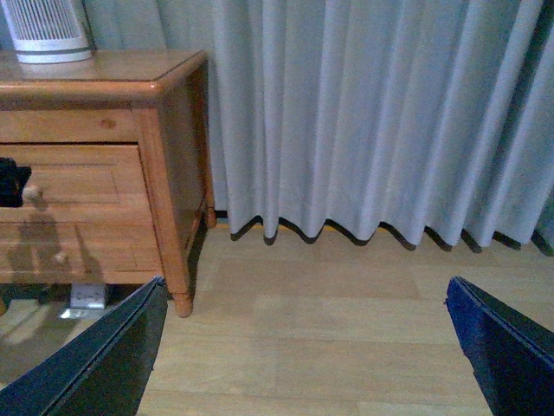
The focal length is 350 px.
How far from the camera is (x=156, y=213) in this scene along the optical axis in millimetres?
588

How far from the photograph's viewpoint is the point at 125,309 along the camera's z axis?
3.27 inches

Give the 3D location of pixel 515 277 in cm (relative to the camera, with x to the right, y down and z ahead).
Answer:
(63.1, 17.4, 90.5)

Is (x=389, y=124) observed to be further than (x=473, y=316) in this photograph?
Yes

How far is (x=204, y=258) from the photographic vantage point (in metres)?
0.952

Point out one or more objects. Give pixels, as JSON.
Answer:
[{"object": "nightstand", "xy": [104, 79]}]

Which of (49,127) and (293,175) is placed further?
(293,175)

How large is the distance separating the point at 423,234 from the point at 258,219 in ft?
1.707

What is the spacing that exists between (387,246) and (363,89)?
0.457 meters

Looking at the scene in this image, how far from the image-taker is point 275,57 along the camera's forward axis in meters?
0.741

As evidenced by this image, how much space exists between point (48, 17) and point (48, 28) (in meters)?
0.017

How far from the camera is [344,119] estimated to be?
2.745ft

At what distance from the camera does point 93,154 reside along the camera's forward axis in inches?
21.00

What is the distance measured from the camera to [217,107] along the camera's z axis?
849 mm

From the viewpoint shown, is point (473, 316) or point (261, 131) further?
point (261, 131)

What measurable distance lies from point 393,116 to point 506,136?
275 millimetres

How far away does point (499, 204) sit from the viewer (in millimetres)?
881

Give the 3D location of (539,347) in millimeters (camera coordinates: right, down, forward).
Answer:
(54, 28, 70)
